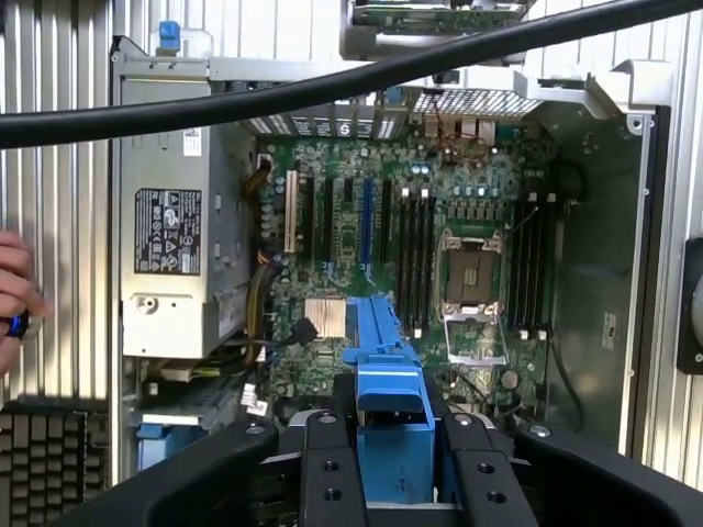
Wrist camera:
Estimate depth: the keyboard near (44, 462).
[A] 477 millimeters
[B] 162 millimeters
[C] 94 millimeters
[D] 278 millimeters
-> A
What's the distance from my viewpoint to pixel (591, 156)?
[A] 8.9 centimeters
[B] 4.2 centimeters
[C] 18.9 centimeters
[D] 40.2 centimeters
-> D
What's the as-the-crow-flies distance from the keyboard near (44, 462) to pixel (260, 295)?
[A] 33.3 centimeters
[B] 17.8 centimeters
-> A
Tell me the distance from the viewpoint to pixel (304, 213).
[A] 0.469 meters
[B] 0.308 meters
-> A
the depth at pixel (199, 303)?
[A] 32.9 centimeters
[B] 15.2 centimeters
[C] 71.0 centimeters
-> A
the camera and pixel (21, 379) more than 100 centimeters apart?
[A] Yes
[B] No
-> B
